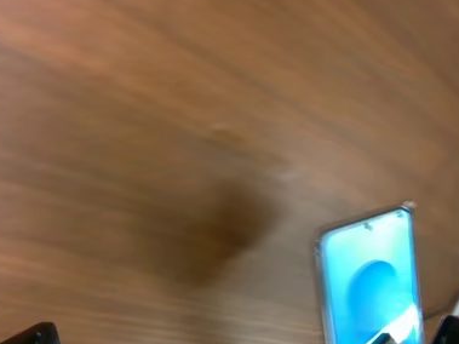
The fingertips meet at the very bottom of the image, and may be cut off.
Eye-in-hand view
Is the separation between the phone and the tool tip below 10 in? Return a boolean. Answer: True
